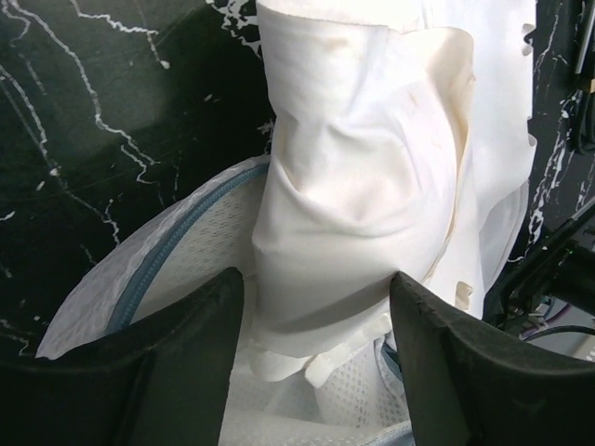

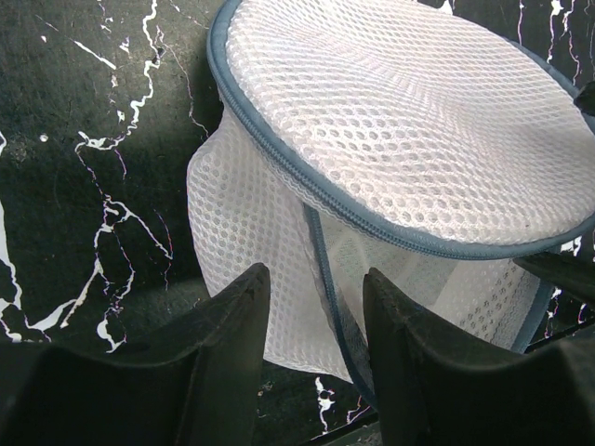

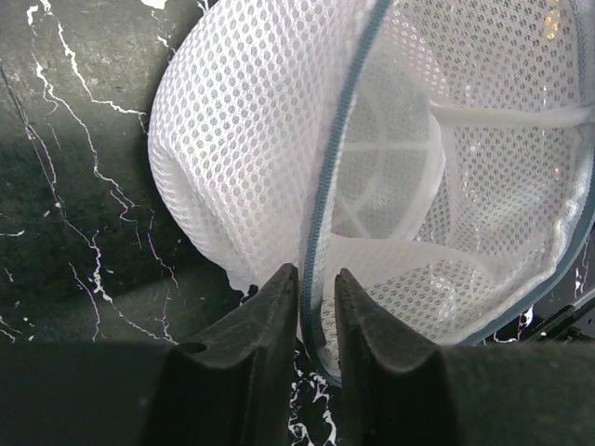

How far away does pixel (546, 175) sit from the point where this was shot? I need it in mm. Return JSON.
{"value_mm": 188}
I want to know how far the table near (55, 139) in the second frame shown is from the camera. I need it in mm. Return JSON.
{"value_mm": 175}
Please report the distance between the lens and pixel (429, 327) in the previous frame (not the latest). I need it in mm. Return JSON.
{"value_mm": 86}
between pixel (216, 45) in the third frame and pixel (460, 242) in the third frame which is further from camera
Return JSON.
{"value": "pixel (460, 242) in the third frame"}
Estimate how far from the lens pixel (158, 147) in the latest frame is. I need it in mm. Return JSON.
{"value_mm": 178}
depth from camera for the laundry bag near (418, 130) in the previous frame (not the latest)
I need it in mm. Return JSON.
{"value_mm": 118}
